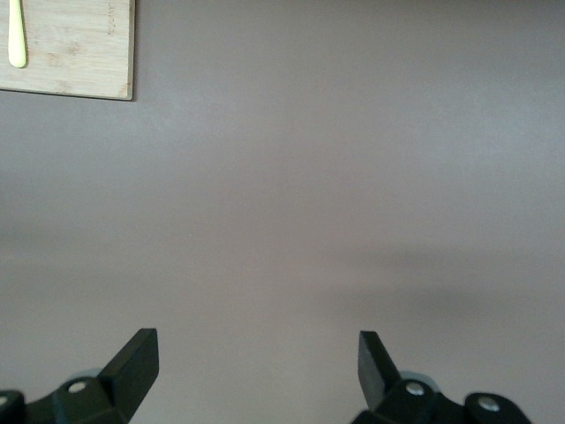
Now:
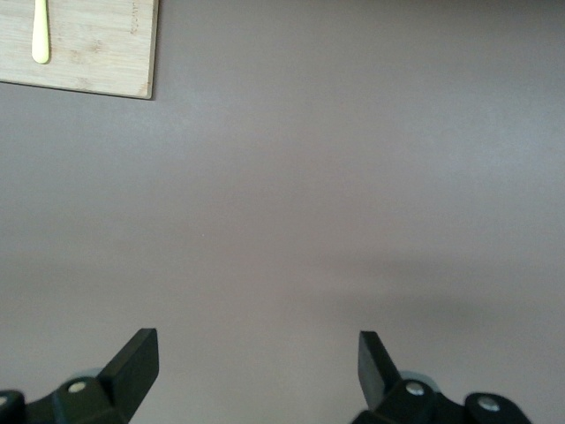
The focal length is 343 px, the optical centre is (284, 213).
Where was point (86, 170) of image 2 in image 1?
[69, 174]
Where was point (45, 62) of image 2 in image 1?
[22, 66]
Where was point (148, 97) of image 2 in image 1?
[129, 98]
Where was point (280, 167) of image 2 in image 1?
[264, 164]
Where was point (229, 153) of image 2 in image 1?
[213, 152]
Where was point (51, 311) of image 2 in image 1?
[41, 317]
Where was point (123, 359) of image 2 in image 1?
on the gripper
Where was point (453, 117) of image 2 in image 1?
[438, 108]
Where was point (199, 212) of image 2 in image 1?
[184, 212]
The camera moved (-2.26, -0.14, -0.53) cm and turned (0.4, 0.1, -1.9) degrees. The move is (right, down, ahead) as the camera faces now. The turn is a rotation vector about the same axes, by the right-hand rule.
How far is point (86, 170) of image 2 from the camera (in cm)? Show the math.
Match in image 1: (69, 174)
Lens distortion: small
Corrected for the turn = (69, 174) rotated by (-0.4, -0.1, 1.9) degrees = (70, 169)
Parallax in x = 70 − 86 = -16 px
Pixels from centre = 70 − 284 = -214 px
Depth = (focal length × move right − pixels from centre × move ahead) / parallax = (343 × (-2.26) − (-214) × (-0.53)) / (-16) = (-775.18 − 113.42) / (-16) = -888.6 / (-16) = 55.5 cm
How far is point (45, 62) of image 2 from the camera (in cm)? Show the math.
Match in image 1: (22, 66)
Lens distortion: small
Corrected for the turn = (22, 66) rotated by (-0.4, -0.1, 1.9) degrees = (27, 60)
Parallax in x = 27 − 45 = -18 px
Pixels from centre = 27 − 284 = -257 px
Depth = (focal length × move right − pixels from centre × move ahead) / parallax = (343 × (-2.26) − (-257) × (-0.53)) / (-18) = (-775.18 − 136.21) / (-18) = -911.39 / (-18) = 50.6 cm
